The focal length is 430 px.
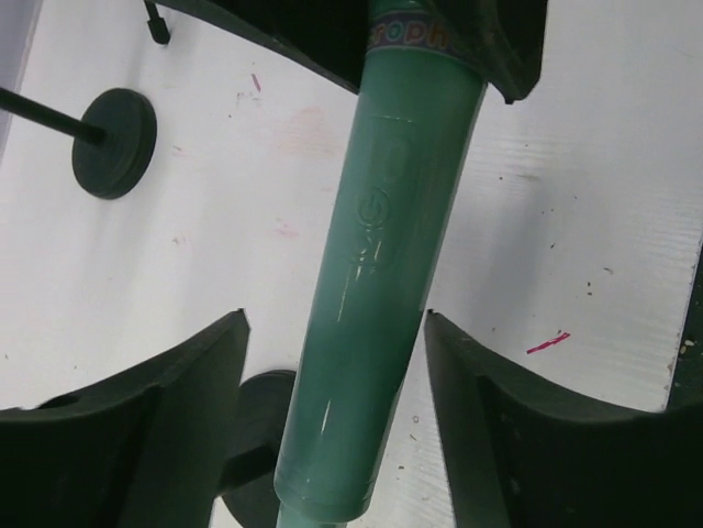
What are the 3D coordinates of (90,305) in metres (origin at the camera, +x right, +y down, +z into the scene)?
(-0.256, 0.035, 0.413)

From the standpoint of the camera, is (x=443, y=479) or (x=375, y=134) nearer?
(x=375, y=134)

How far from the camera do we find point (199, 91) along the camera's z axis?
0.381m

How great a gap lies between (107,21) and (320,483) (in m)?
0.541

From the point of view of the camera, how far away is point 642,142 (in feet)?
0.725

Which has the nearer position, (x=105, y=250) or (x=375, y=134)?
(x=375, y=134)

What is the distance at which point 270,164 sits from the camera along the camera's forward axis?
1.090ft

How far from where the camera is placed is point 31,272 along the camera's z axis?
18.43 inches

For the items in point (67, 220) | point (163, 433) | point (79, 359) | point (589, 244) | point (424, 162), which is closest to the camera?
point (163, 433)

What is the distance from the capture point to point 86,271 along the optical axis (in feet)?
1.387

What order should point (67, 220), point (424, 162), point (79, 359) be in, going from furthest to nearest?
point (67, 220) > point (79, 359) > point (424, 162)

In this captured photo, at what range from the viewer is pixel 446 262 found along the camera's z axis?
0.260m

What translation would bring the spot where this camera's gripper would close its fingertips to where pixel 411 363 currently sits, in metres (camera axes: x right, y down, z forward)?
(0.041, 0.039, 0.114)

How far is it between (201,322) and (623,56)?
33.1cm

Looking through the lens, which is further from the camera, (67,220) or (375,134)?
(67,220)

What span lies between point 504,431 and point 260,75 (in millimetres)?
348

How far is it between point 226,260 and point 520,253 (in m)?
0.218

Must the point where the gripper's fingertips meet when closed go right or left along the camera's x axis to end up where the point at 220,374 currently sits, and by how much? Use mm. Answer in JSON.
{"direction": "left", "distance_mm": 30}

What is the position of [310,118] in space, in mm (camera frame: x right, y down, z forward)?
(-33, -113, 320)

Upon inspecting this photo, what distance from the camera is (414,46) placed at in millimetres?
103

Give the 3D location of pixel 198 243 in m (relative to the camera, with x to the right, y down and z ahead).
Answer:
(-0.130, -0.021, 0.357)

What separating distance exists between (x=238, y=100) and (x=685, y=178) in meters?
0.313

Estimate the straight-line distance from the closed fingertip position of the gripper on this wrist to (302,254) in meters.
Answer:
0.165

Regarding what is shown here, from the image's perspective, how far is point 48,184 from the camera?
0.475m

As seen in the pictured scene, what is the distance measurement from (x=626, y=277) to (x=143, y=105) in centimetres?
41.5

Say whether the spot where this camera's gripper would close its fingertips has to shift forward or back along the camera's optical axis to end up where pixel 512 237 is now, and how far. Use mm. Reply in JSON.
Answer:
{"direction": "forward", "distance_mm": 96}

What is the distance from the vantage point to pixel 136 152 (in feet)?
1.282
